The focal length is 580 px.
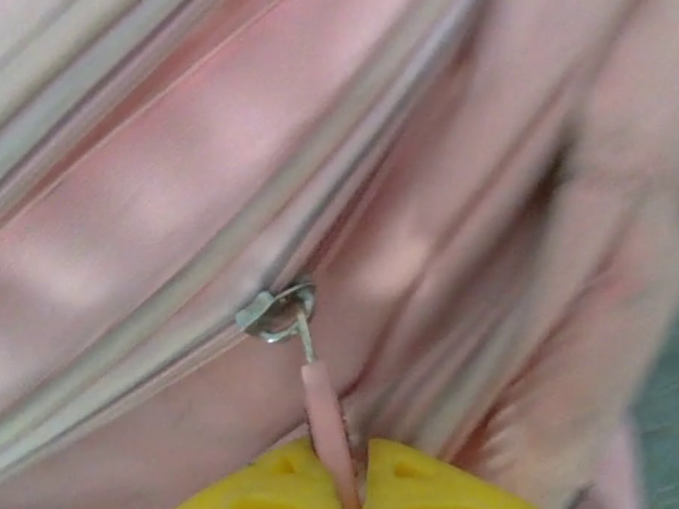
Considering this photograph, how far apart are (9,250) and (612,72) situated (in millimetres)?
126

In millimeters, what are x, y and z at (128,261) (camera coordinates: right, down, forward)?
(-42, 1, 119)

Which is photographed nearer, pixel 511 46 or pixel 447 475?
pixel 447 475

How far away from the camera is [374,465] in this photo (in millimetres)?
82

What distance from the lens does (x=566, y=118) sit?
0.354 ft

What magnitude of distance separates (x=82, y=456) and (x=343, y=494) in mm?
73

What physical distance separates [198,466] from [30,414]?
3.6 cm

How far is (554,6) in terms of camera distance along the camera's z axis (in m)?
0.11

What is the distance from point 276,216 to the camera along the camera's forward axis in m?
0.11

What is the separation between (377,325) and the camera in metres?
0.11

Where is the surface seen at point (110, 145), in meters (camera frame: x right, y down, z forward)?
(-0.047, -0.023, 0.122)

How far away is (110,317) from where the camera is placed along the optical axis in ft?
0.39

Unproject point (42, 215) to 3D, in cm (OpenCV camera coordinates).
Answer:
(-6.1, -0.8, 12.3)

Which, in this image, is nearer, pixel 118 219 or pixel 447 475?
pixel 447 475

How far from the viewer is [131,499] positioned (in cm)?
12.3

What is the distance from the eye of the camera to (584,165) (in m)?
0.11

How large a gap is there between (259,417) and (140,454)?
1.04 inches

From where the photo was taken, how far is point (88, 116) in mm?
119

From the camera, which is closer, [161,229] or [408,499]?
[408,499]

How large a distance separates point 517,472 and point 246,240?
0.222 feet

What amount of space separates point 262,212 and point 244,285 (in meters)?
0.01
